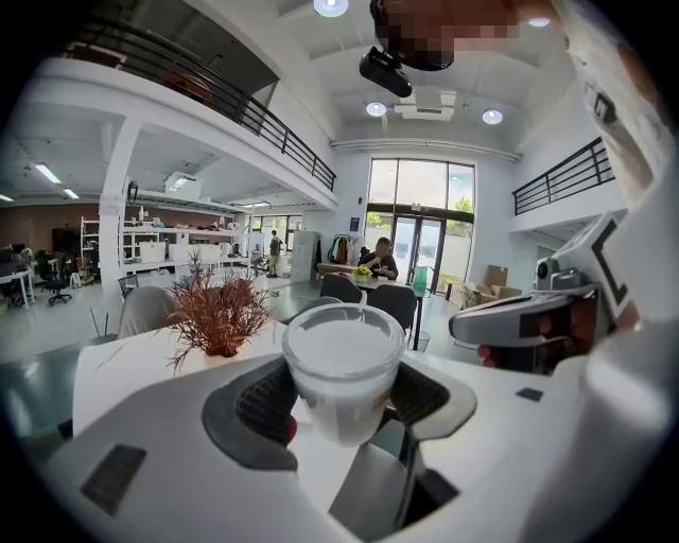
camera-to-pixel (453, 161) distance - 3.76 m
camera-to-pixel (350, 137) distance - 4.43 m
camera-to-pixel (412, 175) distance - 4.29 m
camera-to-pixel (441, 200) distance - 4.10 m
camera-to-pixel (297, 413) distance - 0.26 m
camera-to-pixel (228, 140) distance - 1.63 m
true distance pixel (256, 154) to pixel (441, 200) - 4.86 m
